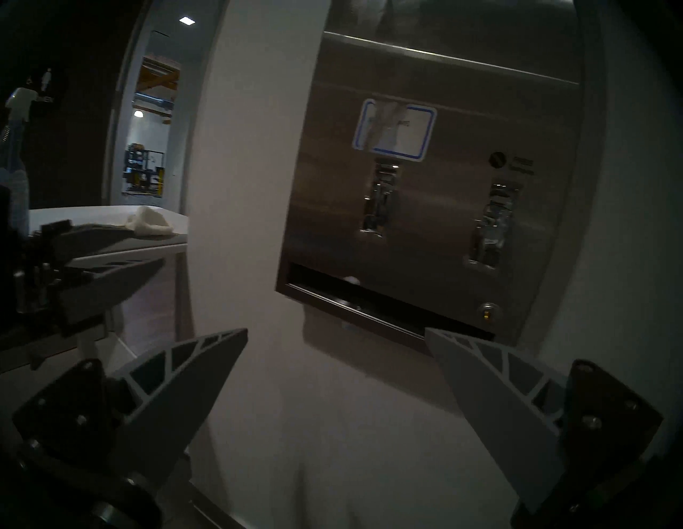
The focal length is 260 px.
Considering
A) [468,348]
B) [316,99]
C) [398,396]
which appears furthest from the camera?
[398,396]

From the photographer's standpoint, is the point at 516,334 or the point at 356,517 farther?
the point at 356,517

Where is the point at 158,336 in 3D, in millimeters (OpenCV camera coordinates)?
(-1272, 528, 1708)

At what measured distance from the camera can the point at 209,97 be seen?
45.5 cm

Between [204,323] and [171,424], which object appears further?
[204,323]

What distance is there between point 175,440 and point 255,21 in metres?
0.593

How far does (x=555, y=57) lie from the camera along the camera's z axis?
0.186 m

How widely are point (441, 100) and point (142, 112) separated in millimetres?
5054

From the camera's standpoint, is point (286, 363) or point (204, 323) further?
point (204, 323)

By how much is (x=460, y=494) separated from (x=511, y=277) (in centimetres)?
36.5

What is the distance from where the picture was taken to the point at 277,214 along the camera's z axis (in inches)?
16.30

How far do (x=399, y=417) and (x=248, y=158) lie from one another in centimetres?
47.7

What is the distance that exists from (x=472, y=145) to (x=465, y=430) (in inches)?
14.22

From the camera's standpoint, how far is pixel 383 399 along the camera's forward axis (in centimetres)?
37.4

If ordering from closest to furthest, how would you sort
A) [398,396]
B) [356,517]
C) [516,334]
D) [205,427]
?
[516,334]
[398,396]
[356,517]
[205,427]

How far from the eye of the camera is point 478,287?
251 millimetres

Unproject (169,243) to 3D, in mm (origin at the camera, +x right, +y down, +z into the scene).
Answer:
(-361, -41, 529)

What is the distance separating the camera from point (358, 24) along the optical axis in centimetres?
26.2

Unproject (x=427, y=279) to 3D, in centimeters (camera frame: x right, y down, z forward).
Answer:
(9.6, 1.8, 27.2)

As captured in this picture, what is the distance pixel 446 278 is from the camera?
263 mm

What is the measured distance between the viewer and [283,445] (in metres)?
0.479

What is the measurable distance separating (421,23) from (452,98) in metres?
0.097

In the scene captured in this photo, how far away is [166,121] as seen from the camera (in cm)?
378.7
